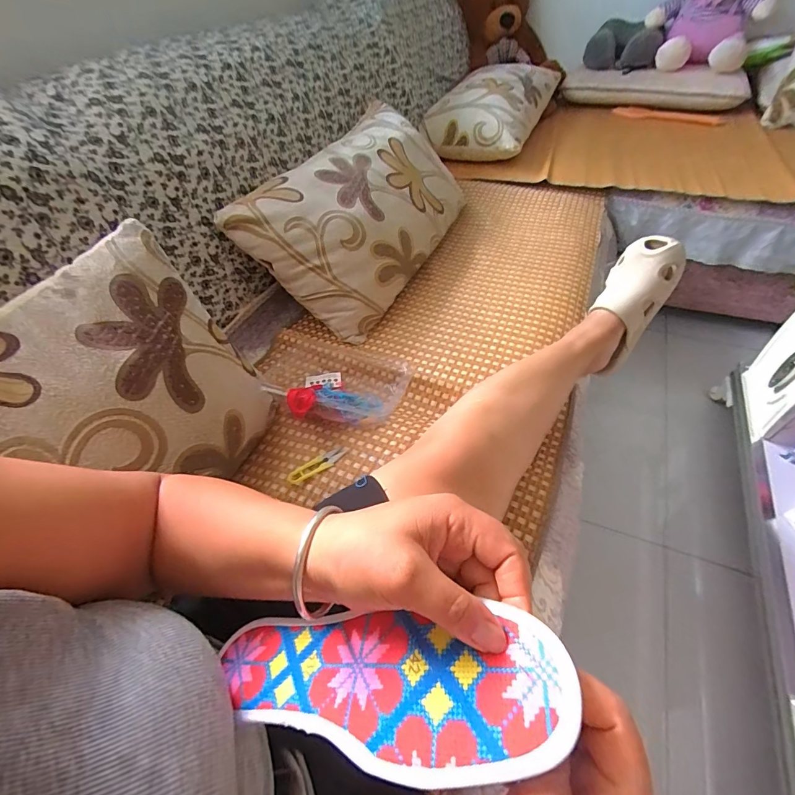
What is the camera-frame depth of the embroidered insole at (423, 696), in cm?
23.0
